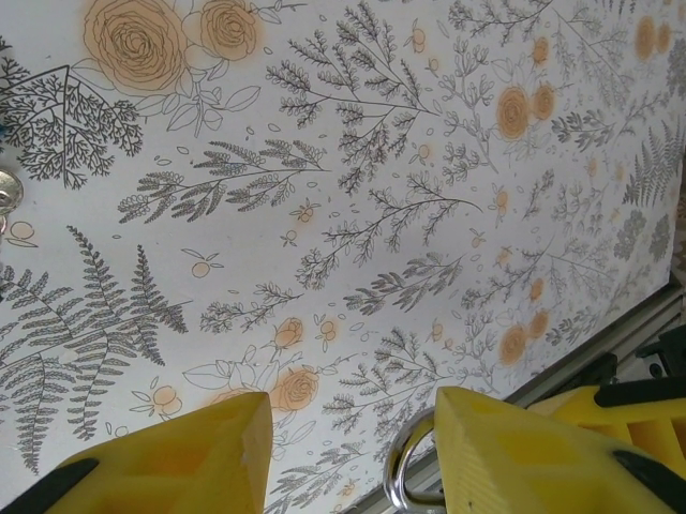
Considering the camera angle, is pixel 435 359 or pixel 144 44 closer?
pixel 144 44

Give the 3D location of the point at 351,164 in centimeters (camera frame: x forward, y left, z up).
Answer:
(24.7, -0.3, 5.5)

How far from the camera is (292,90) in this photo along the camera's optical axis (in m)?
0.218

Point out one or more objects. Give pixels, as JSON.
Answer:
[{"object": "shackle", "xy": [411, 471]}]

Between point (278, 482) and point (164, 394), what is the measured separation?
10.1cm

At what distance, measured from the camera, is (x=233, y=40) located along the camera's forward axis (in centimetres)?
19.7

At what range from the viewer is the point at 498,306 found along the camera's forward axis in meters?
0.358

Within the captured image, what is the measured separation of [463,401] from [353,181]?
0.184 m

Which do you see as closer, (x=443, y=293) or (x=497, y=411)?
(x=497, y=411)

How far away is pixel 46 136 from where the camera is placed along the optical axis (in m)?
0.164

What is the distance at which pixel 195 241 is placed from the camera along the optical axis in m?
0.205

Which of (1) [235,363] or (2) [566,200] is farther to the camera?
(2) [566,200]

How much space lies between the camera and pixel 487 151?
311mm

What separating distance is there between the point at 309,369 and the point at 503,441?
19.8 centimetres

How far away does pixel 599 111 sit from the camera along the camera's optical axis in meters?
0.389

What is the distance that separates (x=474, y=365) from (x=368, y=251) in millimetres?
161

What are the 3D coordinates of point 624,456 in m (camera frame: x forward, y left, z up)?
(0.062, -0.042, -0.030)

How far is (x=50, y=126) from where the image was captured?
0.164 metres
